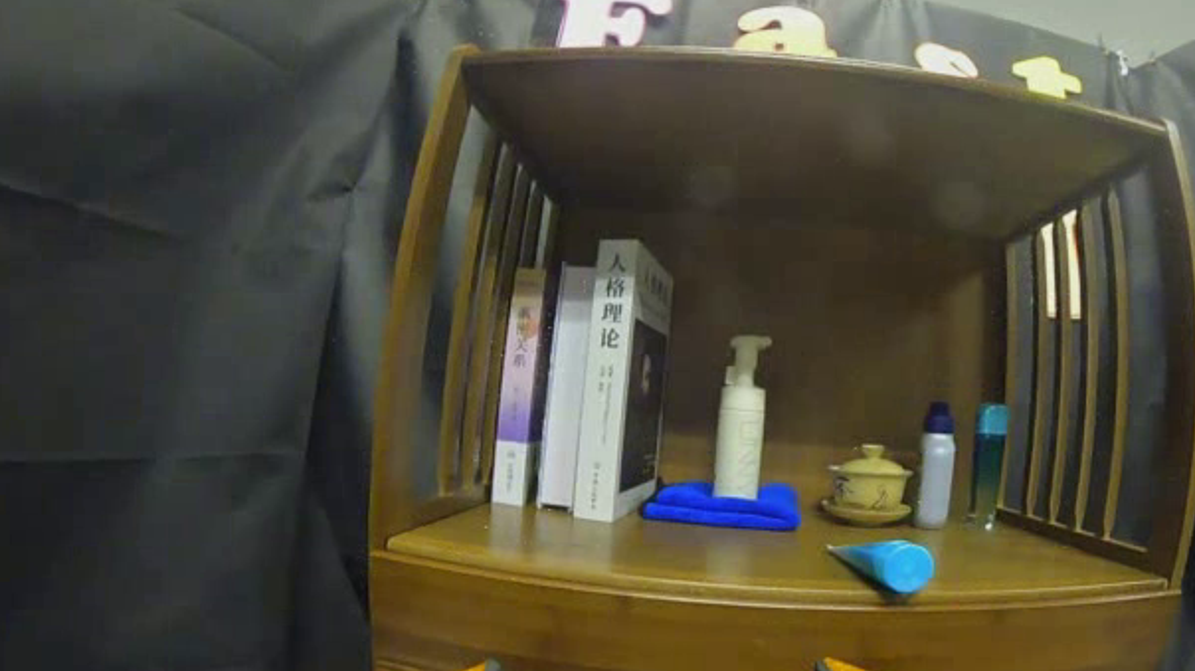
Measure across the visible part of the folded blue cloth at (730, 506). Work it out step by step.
Actual size ≈ 13.2 cm
Endpoints: (646, 504), (798, 508)
Apparent size = √((798 - 646)² + (508 - 504)²) = 152 px
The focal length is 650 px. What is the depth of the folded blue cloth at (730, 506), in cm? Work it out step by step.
Depth = focal length · actual size / apparent size = 650 · 13.2 / 152 = 56.4 cm
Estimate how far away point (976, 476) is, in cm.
60.0
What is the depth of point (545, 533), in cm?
45.4
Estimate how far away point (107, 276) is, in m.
0.609
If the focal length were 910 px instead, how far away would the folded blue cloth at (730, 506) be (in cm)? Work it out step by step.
Depth = focal length · actual size / apparent size = 910 · 13.2 / 152 = 79.0 cm
